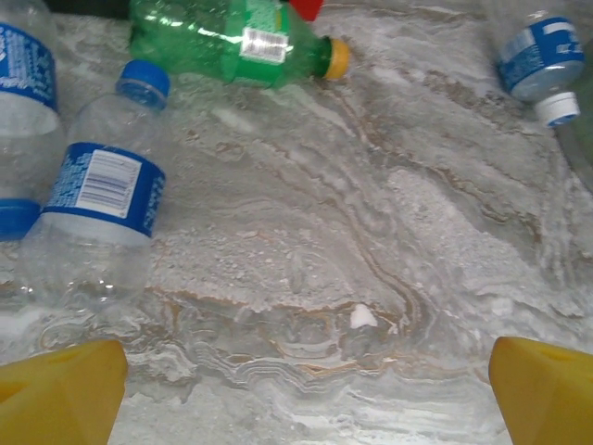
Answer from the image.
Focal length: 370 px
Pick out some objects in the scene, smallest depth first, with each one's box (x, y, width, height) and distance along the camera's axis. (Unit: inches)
1. clear plastic bottle: [16, 60, 154, 251], 7.1 in
2. clear plastic bottle: [0, 0, 64, 241], 8.9 in
3. green plastic bottle: [130, 0, 219, 87], 9.5 in
4. clear plastic bottle: [482, 0, 103, 127], 12.9 in

